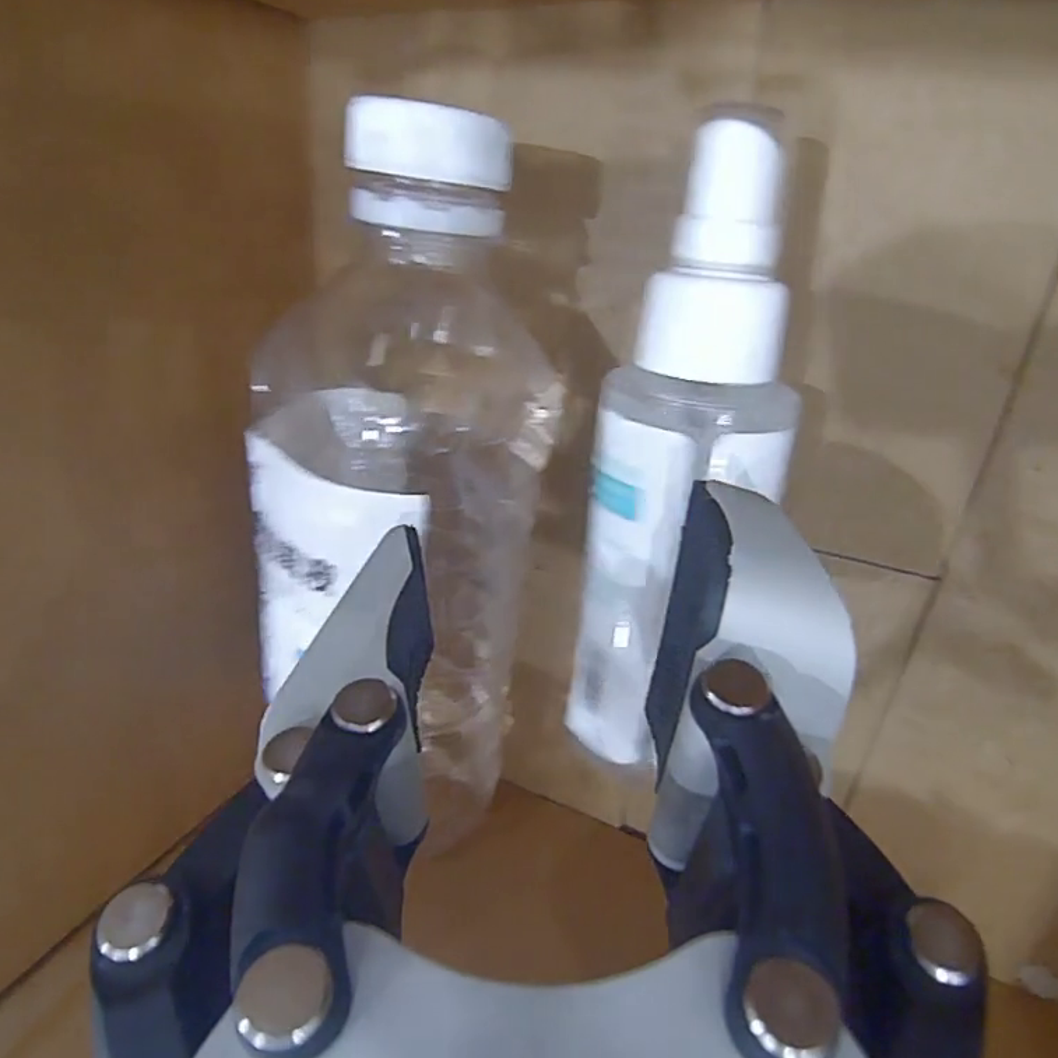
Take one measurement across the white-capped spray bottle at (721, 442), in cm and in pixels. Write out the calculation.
Actual size: about 3.6 cm
Opposite edges: (598, 417), (789, 457)
Size in the image = sqrt((789 - 598)^2 + (457 - 417)^2) = 195 px
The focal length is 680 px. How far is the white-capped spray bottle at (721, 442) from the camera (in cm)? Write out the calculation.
Distance from the camera = focal length * actual size / size in the image = 680 * 3.6 / 195 = 12.6 cm
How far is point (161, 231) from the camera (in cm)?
14.6
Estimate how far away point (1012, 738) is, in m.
0.149
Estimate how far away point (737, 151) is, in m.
0.111
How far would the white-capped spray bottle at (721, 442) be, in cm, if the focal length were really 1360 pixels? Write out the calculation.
Distance from the camera = focal length * actual size / size in the image = 1360 * 3.6 / 195 = 25.1 cm
